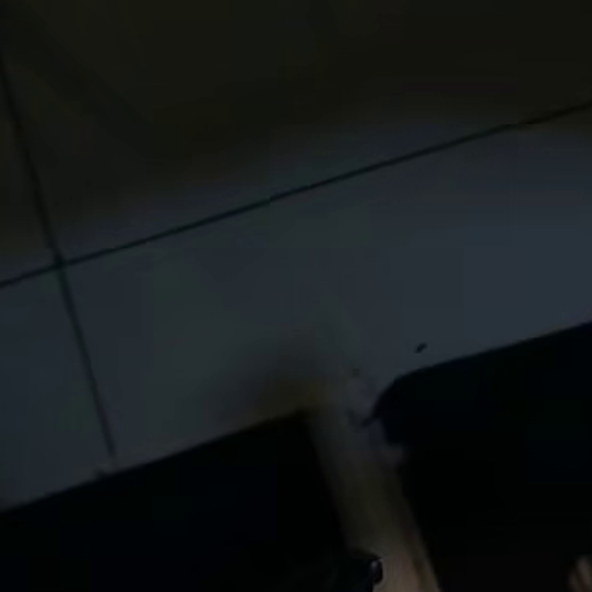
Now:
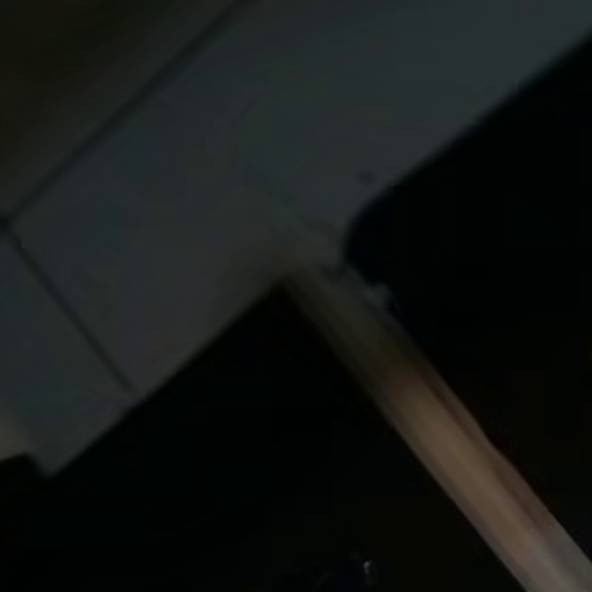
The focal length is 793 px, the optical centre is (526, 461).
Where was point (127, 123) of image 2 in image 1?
[223, 227]
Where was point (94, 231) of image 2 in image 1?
[147, 305]
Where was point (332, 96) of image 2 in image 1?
[418, 273]
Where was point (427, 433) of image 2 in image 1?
out of view
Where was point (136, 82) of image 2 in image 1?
[247, 198]
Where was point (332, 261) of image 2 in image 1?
[362, 409]
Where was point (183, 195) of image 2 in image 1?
[247, 304]
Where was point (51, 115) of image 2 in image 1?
[156, 196]
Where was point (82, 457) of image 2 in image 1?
[31, 505]
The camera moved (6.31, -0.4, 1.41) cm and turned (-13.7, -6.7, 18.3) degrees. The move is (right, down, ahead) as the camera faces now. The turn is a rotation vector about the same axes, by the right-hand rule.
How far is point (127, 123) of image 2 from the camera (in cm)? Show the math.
In image 1: (223, 227)
Lens distortion: small
With the camera's turn undone = (223, 227) rotated by (13.7, 6.7, -18.3) degrees = (212, 123)
Shift in x = 212 − 127 = 85 px
Pixels from centre = 212 − 526 = -314 px
Depth = (focal length × move right − pixels from centre × move ahead) ÷ shift = (793 × 6.31 − (-314) × 1.41) ÷ 85 = (5003.83 − (-442.74)) ÷ 85 = 5446.57 ÷ 85 = 64.1 cm
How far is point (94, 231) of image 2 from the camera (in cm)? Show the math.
In image 1: (147, 305)
Lens distortion: small
With the camera's turn undone = (147, 305) rotated by (13.7, 6.7, -18.3) degrees = (177, 230)
Shift in x = 177 − 94 = 83 px
Pixels from centre = 177 − 526 = -349 px
Depth = (focal length × move right − pixels from centre × move ahead) ÷ shift = (793 × 6.31 − (-349) × 1.41) ÷ 83 = (5003.83 − (-492.09)) ÷ 83 = 5495.92 ÷ 83 = 66.2 cm
